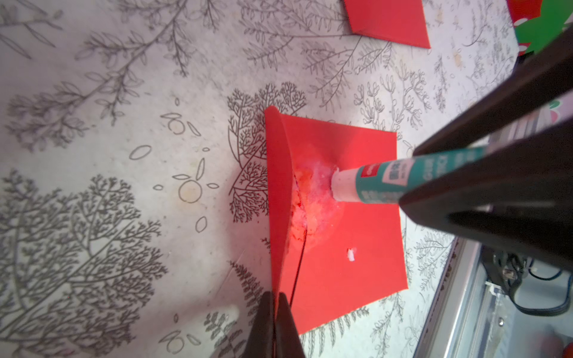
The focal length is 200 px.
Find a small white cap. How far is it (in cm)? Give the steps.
Pixel: (343, 184)
Endpoints: (344, 170), (346, 201)
Size in pixels = √((346 − 344)² + (201 − 170)²) = 31 px
Physical size ≈ 1.6 cm
Distance = focal length × physical size / size in pixels = 200 × 1.6 / 31 = 10.3 cm
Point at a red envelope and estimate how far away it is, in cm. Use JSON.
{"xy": [319, 228], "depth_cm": 10.9}
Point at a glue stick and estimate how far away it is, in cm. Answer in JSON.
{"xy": [377, 183], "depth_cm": 8.9}
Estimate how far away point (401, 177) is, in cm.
7.9
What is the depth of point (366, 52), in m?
0.141
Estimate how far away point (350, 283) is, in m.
0.121
